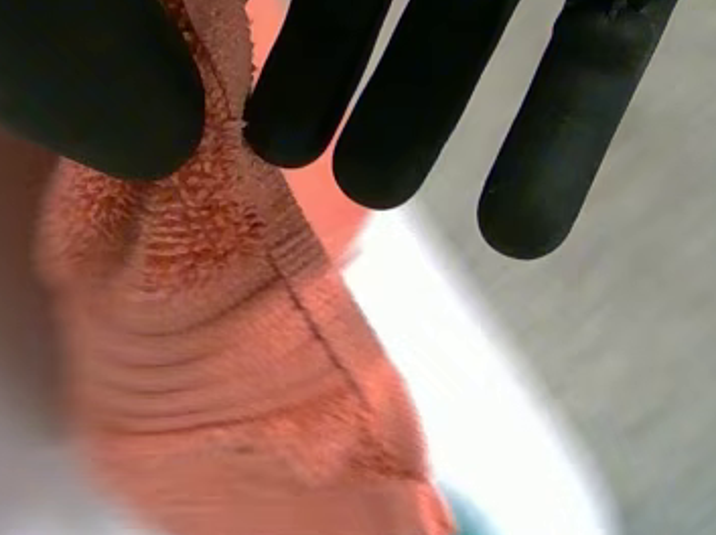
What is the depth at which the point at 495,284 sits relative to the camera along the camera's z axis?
2.060ft

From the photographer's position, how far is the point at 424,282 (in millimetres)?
576

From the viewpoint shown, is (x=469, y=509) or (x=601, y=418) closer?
(x=469, y=509)

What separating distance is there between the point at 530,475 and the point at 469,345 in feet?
0.315

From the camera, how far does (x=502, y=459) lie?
1.754 ft

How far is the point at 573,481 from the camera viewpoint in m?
0.617

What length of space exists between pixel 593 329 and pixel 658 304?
4.9 centimetres

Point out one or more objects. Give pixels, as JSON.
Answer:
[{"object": "orange towel", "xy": [224, 379]}]

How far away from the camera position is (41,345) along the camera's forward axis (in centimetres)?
25.5

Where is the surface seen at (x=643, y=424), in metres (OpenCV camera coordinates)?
(0.211, 0.116, 0.623)

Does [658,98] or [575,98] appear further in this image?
[658,98]

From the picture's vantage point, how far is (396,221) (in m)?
0.587

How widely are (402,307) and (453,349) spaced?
0.053m

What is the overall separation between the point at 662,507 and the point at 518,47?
0.363m

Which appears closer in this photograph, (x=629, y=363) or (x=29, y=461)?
(x=29, y=461)

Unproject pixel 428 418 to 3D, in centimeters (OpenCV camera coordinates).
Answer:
(4.1, 8.9, 48.3)

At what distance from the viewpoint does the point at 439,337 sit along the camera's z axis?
1.813ft

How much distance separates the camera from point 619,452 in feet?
2.088
